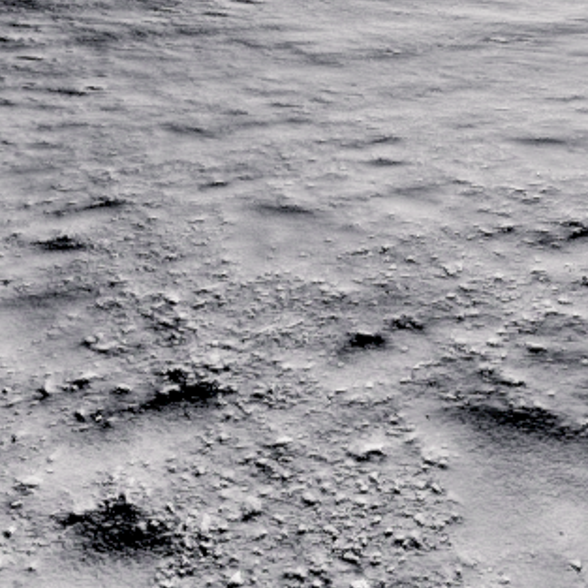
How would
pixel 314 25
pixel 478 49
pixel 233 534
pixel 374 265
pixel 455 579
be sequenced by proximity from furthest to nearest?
pixel 314 25 > pixel 478 49 > pixel 374 265 > pixel 233 534 > pixel 455 579

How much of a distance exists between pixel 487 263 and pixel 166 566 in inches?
139

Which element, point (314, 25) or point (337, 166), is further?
point (314, 25)

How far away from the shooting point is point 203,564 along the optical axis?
3.52 metres

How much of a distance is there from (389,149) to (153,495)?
6163mm

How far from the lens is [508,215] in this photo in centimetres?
633

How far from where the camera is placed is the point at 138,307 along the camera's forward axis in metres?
5.82

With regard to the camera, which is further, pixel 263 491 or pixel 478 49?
pixel 478 49

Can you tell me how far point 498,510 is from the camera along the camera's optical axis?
3387 mm

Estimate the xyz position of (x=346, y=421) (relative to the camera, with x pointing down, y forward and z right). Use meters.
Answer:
(0.80, 4.16, 0.37)

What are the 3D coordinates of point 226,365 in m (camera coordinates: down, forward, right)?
(0.50, 4.90, -0.47)

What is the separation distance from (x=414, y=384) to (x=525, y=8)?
78.1 ft

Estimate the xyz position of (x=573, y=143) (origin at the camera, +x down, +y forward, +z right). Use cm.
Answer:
(-216, 799, 406)

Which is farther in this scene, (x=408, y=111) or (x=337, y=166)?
(x=408, y=111)

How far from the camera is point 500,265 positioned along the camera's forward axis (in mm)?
5462

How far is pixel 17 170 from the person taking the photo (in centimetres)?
963

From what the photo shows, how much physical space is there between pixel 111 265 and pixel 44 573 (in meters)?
3.42

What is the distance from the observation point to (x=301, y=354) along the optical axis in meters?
4.86

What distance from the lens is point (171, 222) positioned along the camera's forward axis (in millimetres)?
7302

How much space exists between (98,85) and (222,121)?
173 inches

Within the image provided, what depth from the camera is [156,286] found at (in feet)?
20.0

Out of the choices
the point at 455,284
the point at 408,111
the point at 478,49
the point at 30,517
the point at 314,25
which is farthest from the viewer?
the point at 314,25

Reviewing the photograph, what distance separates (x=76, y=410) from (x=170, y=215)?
3.24 m
